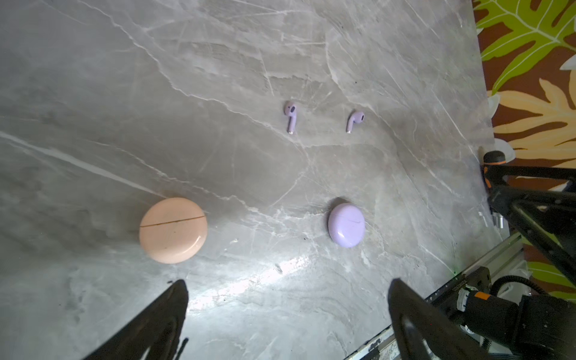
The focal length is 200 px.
Input: Compute the depth of the round lavender charging case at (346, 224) in camera coordinates. Answer in m. Answer in JSON.
Output: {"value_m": 0.24}
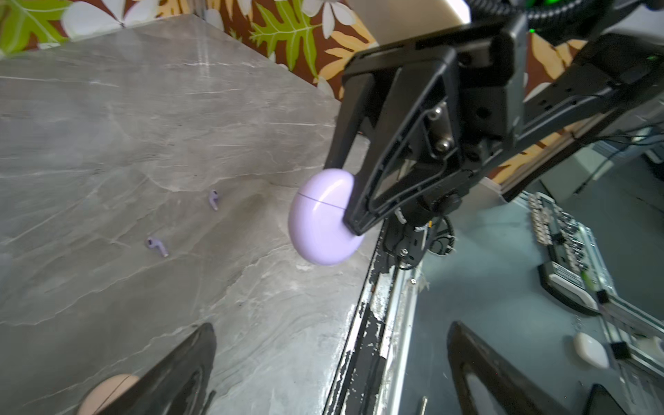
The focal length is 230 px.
Input: Compute the depth of the round lavender charging case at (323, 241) in camera coordinates. Answer in m. Answer in JSON.
Output: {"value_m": 0.11}
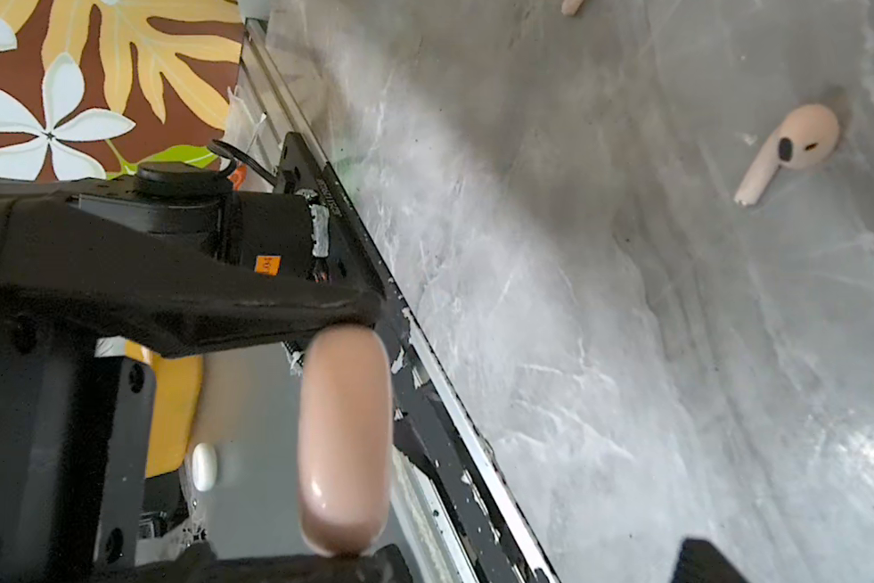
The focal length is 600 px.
Input: Compute the depth of the pale pink stemmed plastic earbud at (804, 142) in camera coordinates. Answer in m. Answer in JSON.
Output: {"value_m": 0.15}
